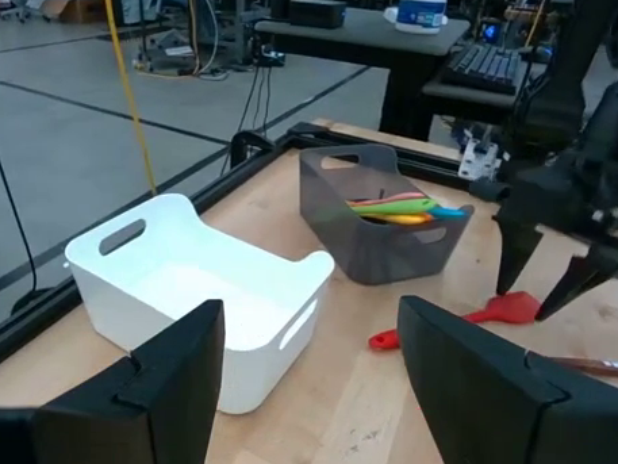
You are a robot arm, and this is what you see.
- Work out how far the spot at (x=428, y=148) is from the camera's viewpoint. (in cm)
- Roughly 82.3 cm.
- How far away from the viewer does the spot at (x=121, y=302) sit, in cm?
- About 31.6 cm.
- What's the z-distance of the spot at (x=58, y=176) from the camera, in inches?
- Somewhere near 92.1 in.
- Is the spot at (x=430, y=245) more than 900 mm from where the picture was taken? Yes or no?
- no
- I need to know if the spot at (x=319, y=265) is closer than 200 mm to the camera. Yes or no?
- no
